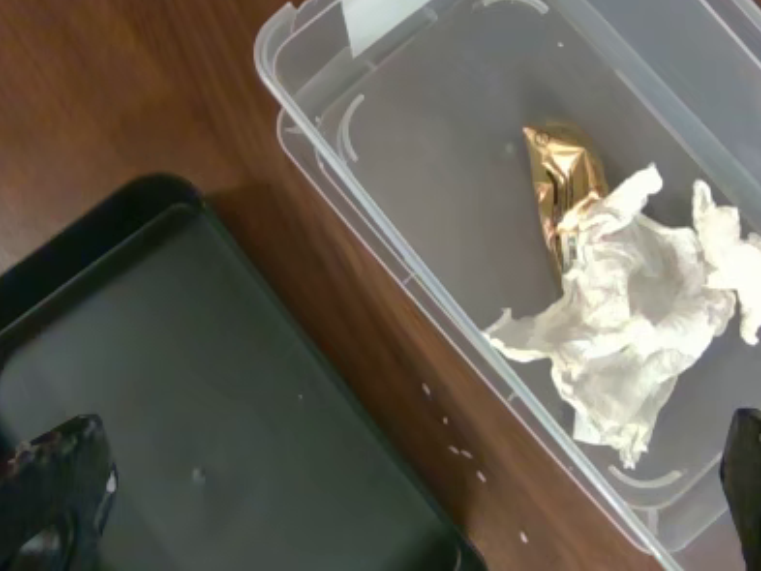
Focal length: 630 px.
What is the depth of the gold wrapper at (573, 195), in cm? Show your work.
True size ≈ 3.9 cm
Endpoints: (537, 203), (607, 188)
Size in the image = sqrt((607 - 537)^2 + (203 - 188)^2) = 72 px
Depth = focal length * true size / size in the image = 630 * 3.9 / 72 = 34.1 cm
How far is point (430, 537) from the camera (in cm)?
33.1
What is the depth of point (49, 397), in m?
0.329
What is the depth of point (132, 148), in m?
0.351
